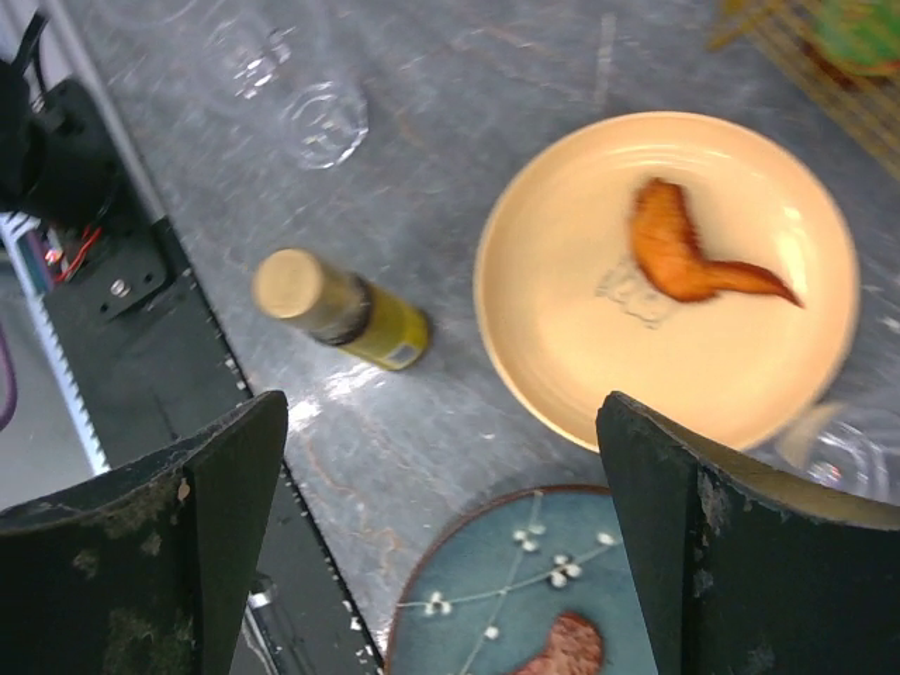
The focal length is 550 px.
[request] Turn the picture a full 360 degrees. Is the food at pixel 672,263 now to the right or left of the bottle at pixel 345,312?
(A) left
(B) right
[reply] B
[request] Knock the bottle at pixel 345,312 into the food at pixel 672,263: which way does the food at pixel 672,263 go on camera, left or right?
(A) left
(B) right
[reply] B
